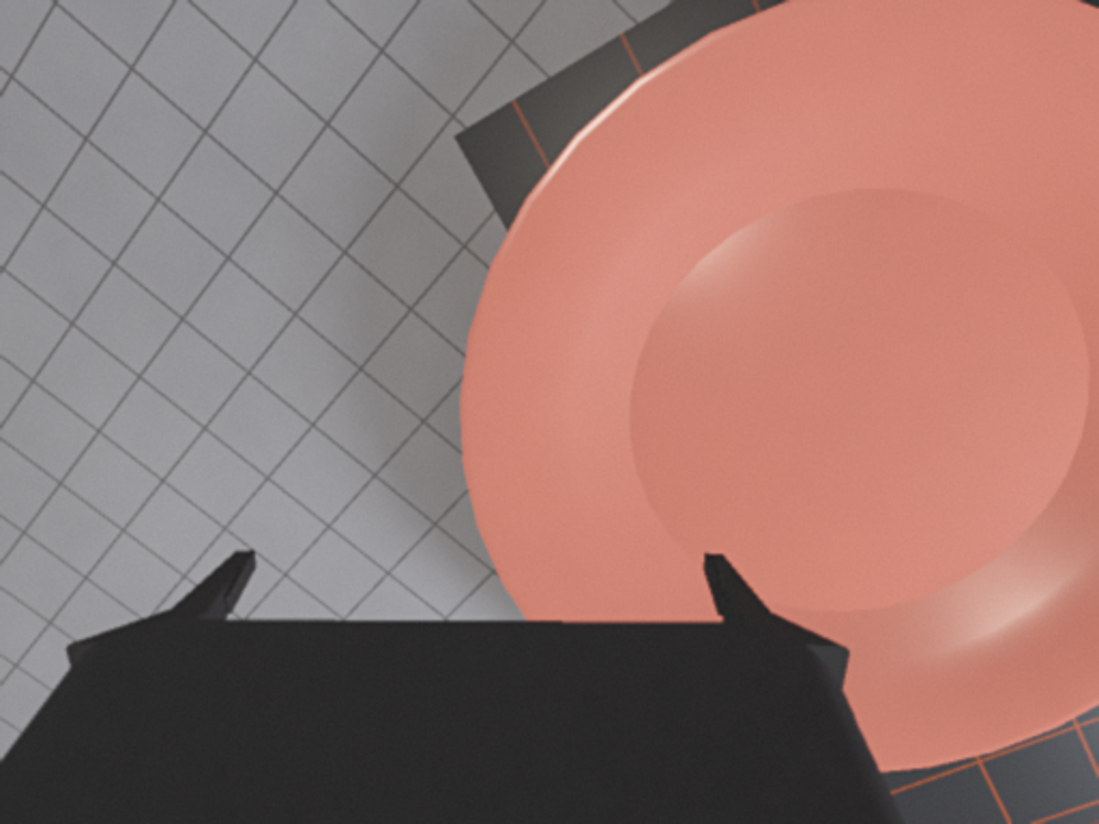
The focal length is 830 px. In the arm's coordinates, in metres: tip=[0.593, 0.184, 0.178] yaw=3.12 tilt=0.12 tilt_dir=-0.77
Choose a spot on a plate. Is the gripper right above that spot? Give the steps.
Plate: at (821, 357)
Spot straight below the gripper: (531, 391)
Error right in the image ~ 0.095 m
Error up in the image ~ 0.012 m
Image right, in the arm's axes = (cos(yaw), sin(yaw)) = (cos(3.12), sin(3.12)) = (-1.000, 0.022)
Image up, in the arm's axes = (-sin(yaw), cos(yaw)) = (-0.022, -1.000)
Move = error right * image right + error up * image up = 0.095 * (-1.000, 0.022) + 0.012 * (-0.022, -1.000) = (-0.095, -0.010) m
Goal = tip + move = (0.593, 0.184) + (-0.095, -0.010) = (0.498, 0.174) m
Length of the move = sqrt((-0.095)**2 + (-0.010)**2) = 0.096 m
Lined up (within 0.02 m)? 0.096 >= 0.02, so no
